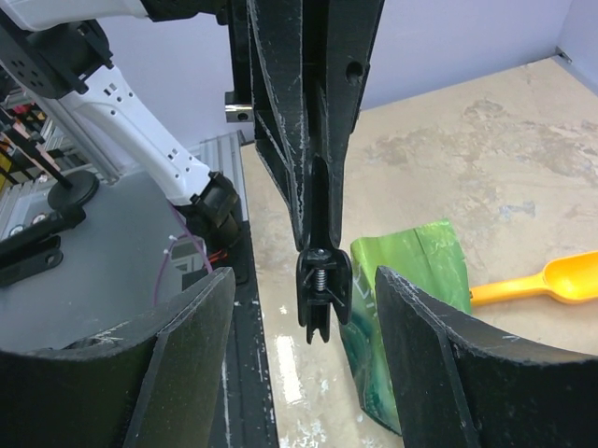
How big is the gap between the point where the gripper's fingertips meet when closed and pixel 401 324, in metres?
0.052

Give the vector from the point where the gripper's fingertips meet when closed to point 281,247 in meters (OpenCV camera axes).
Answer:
(-0.041, 0.013, 0.485)

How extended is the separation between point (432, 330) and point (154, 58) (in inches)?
29.39

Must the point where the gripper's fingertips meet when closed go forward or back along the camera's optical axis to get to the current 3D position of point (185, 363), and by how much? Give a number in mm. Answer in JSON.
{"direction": "back", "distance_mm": 59}

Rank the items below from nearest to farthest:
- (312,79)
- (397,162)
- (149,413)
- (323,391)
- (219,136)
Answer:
(149,413)
(312,79)
(323,391)
(397,162)
(219,136)

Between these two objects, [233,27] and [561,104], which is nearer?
[233,27]

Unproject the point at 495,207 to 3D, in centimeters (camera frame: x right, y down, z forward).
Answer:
(30.9, -3.6, 59.7)

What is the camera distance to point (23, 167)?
2.009 m

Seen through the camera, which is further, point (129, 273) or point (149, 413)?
point (129, 273)

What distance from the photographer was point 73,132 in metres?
0.721

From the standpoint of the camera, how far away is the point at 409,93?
2.728ft

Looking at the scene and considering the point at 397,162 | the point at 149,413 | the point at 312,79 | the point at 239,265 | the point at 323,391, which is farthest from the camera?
the point at 397,162

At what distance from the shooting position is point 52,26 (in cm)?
37.5

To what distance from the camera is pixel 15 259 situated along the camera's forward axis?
718mm

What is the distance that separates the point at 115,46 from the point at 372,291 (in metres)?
0.626

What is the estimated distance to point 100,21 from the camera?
607mm

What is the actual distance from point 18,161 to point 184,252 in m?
2.005

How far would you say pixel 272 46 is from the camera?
0.146 m

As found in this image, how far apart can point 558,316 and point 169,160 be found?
0.559 m

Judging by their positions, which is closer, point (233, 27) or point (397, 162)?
point (233, 27)

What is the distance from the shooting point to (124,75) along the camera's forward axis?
68.3cm

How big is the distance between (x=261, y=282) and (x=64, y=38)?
1.330ft

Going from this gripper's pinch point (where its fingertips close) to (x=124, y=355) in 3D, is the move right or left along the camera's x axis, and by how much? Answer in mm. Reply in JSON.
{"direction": "left", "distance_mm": 30}

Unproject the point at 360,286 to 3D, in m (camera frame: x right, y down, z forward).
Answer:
(0.054, 0.057, 0.369)

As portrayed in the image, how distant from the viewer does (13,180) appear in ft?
5.799

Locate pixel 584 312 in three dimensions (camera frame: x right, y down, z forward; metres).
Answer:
(0.367, 0.109, 0.478)

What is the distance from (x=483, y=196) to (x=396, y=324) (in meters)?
0.576
